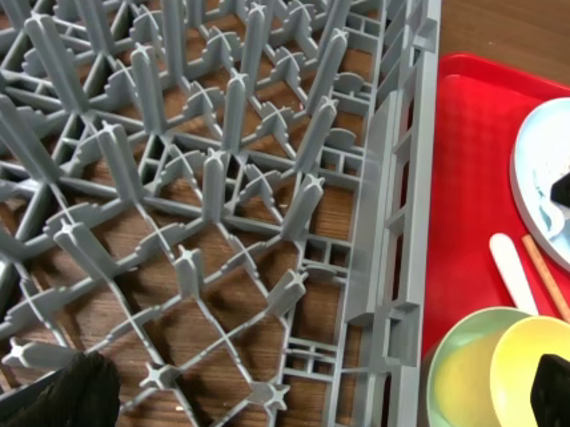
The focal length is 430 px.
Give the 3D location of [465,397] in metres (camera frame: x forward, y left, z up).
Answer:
(0.223, -0.098, -0.100)

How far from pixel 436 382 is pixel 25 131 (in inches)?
10.56

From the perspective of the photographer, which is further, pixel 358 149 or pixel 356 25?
pixel 356 25

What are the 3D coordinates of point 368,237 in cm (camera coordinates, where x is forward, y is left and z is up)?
(26.9, -5.3, -1.5)

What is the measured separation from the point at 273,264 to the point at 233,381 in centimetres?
7.8

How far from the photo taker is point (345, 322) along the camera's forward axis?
0.901ft

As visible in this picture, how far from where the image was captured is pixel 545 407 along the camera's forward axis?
0.276ft

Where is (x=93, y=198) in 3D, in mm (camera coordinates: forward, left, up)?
(288, 121, 9)

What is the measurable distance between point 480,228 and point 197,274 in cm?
23.3

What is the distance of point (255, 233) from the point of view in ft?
0.979

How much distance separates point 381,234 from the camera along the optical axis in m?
0.256

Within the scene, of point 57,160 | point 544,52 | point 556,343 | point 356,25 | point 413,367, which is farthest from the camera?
point 544,52

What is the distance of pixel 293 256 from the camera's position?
0.977 feet

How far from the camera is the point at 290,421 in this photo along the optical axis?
0.265 meters

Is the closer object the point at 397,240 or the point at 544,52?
the point at 397,240

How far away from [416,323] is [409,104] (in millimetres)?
154

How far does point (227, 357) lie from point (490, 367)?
15.4 centimetres

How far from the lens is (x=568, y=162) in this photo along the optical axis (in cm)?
36.9

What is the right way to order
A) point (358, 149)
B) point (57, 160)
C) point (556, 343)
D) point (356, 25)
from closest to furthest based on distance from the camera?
point (556, 343) < point (57, 160) < point (358, 149) < point (356, 25)

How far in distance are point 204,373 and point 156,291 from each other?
0.193 feet

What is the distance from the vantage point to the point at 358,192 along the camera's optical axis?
0.316 m

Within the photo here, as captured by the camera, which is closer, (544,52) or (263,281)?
(263,281)

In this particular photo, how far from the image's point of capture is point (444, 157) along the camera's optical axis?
0.354 m
